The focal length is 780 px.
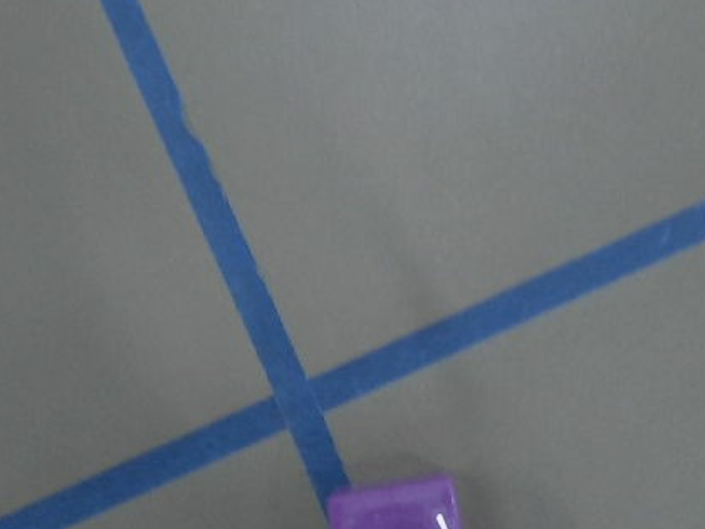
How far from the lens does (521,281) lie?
0.214 metres

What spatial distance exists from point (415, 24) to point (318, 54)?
29mm

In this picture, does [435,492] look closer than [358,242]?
Yes

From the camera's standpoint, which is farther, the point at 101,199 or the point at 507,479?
the point at 101,199

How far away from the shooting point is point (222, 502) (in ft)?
0.692

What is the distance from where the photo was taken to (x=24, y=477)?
217mm

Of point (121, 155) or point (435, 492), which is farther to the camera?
point (121, 155)

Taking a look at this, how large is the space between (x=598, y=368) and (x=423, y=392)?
0.157ft

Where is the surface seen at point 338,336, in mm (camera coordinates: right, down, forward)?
(-4, 20, 216)

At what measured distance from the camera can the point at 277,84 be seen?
228 mm

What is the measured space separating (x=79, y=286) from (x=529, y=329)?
0.414 ft

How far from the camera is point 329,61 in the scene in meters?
0.228

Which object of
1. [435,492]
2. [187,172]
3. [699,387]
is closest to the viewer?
[435,492]

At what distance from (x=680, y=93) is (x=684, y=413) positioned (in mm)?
89

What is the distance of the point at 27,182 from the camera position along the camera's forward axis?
0.230m

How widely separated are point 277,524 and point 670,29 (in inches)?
6.94

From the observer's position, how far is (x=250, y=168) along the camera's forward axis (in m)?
0.225

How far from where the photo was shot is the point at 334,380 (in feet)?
0.701

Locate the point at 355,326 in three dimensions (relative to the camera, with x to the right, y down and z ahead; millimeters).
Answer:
(1, 17, 216)

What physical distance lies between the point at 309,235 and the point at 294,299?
1.8 centimetres

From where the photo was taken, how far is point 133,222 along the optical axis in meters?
0.225

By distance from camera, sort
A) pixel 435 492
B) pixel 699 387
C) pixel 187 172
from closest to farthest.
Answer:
pixel 435 492
pixel 699 387
pixel 187 172

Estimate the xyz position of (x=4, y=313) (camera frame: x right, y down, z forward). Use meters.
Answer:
(-0.098, 0.014, 0.224)
